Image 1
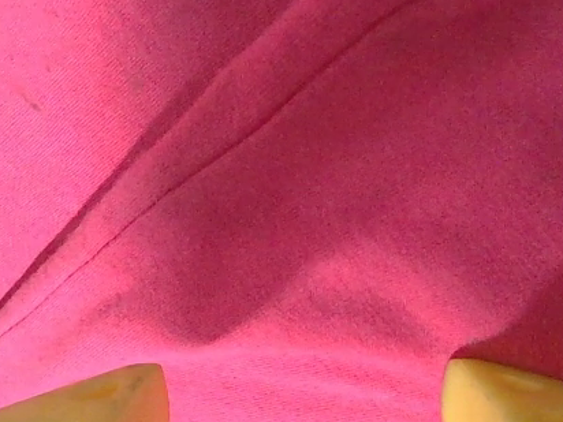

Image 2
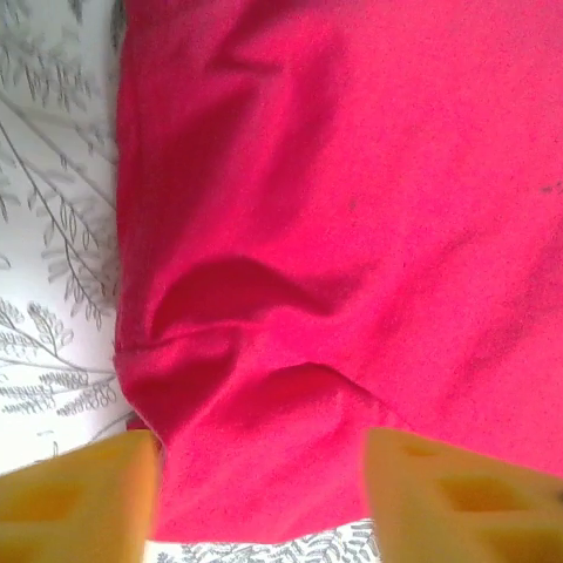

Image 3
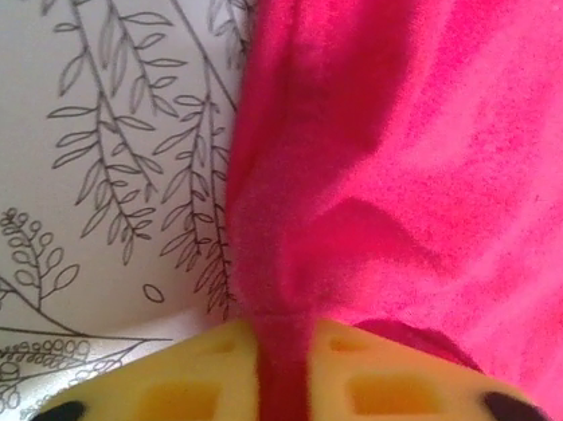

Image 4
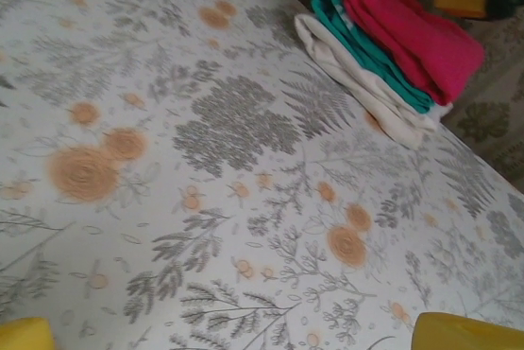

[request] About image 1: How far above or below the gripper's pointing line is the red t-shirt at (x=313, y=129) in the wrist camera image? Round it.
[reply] Up 4 cm
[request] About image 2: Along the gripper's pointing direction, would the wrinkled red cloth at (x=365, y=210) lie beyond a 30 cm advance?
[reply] No
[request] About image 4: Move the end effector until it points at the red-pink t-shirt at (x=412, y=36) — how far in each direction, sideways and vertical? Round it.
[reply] Right 20 cm / up 6 cm
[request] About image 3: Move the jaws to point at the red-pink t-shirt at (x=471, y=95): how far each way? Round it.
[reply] Right 5 cm / up 2 cm
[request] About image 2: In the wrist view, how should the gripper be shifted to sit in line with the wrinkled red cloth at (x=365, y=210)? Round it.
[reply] Right 5 cm / up 1 cm
